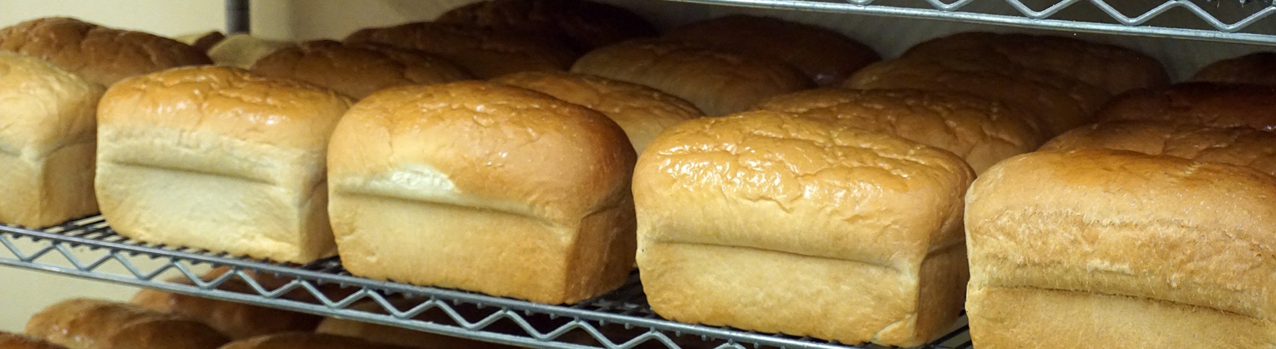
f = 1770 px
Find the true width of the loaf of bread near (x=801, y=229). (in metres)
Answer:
To fit around the loaf of bread near (x=801, y=229), the fingers should spread 0.119 m.
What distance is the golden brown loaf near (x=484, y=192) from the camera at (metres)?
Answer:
Looking through the camera, the golden brown loaf near (x=484, y=192) is about 1.028 m away.
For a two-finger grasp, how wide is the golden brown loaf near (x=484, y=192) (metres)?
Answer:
The physical width of the golden brown loaf near (x=484, y=192) comes out to 0.122 m.
